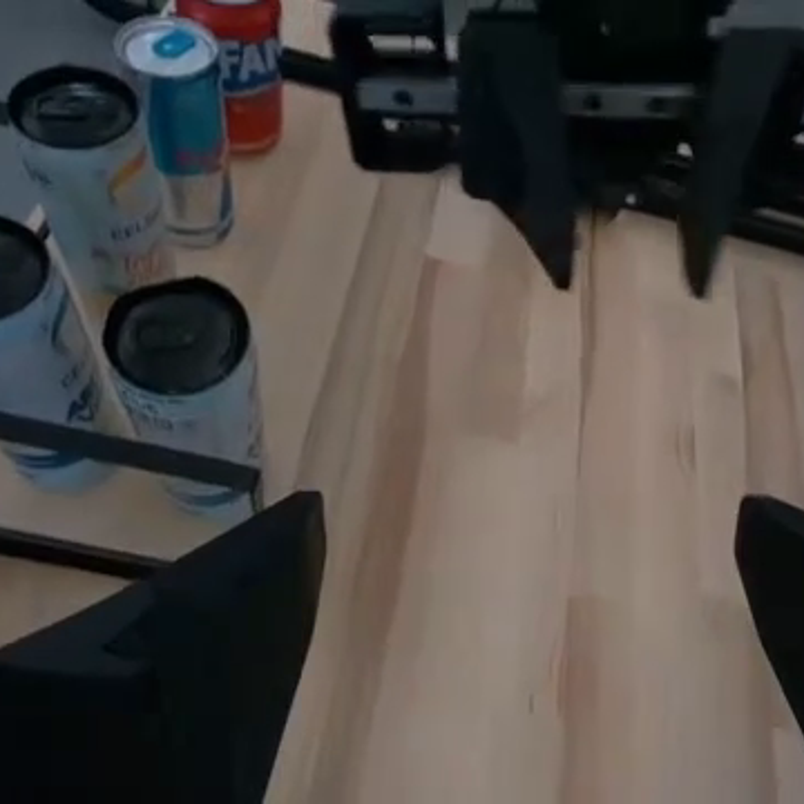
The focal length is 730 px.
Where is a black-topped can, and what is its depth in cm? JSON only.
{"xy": [74, 112], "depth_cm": 32.1}
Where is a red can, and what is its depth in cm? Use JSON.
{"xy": [253, 59], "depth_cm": 47.2}
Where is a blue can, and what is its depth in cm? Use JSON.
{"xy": [164, 45], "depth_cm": 38.3}
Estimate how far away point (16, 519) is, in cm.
37.4
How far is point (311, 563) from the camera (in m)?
0.097
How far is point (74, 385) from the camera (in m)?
0.320
